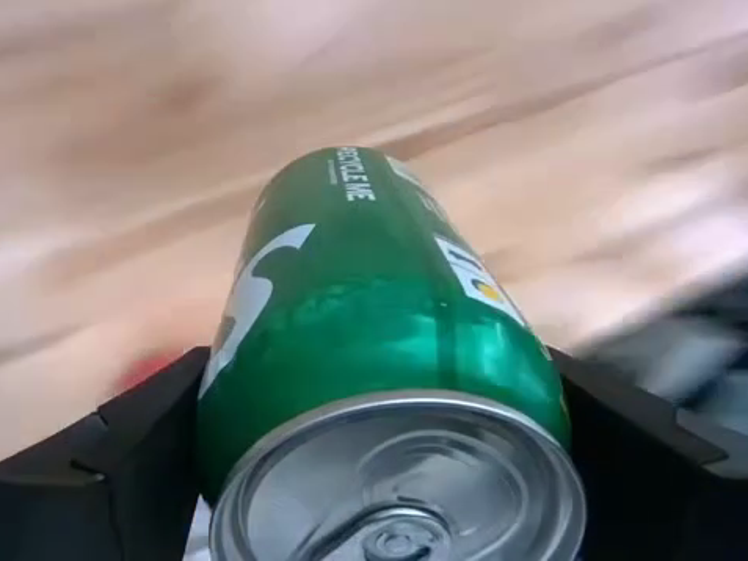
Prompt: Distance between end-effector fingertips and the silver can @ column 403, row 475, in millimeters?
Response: 36

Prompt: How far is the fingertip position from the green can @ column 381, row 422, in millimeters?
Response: 40

